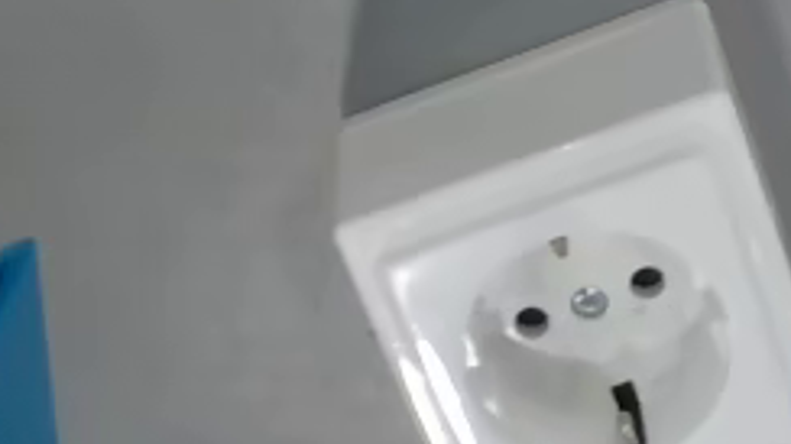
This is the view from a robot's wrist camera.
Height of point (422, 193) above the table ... 4.4cm.
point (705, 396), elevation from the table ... 4.5cm.
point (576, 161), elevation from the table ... 4.6cm.
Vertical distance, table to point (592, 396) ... 3.6cm.
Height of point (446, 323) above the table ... 4.6cm.
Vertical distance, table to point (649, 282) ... 3.9cm.
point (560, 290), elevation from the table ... 3.9cm.
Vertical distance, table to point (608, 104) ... 3.5cm.
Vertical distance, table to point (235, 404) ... 0.0cm.
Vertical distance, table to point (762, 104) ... 0.0cm.
